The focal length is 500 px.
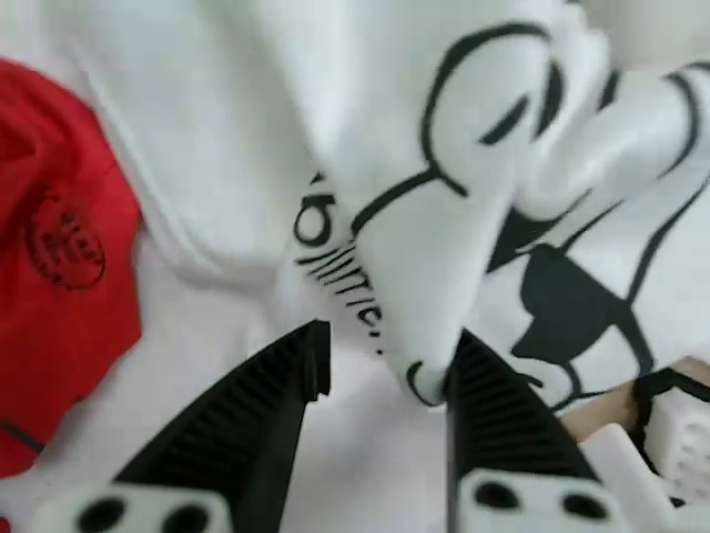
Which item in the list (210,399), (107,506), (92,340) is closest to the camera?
(107,506)

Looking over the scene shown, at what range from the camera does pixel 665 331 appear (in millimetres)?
178

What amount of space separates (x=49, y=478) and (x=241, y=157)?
172 millimetres

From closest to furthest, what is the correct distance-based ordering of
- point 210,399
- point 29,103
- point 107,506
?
point 107,506 → point 210,399 → point 29,103

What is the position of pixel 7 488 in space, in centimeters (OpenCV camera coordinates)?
(-15.9, 10.0, 22.8)

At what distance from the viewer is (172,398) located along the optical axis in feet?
0.666

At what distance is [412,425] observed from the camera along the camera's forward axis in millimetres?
207

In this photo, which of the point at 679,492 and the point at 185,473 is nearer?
the point at 185,473

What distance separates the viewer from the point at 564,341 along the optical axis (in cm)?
17.4

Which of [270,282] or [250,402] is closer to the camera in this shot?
[250,402]

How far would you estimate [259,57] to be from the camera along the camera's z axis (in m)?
0.155

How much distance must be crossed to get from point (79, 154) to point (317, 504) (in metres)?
0.171

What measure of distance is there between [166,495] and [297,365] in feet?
0.143

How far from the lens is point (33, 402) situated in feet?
0.578

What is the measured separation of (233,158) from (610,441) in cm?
17.0

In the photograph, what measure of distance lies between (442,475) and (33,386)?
16.1cm

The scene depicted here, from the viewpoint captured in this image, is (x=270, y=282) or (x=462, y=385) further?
(x=270, y=282)

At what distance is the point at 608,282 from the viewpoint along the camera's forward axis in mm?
167

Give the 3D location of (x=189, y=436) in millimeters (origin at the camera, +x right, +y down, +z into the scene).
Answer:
(-29, 30, 89)

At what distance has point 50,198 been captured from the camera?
0.528ft

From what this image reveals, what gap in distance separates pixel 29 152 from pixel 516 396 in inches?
6.01

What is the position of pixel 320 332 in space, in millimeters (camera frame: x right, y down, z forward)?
(-9, 16, 127)

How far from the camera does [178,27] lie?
0.154 m
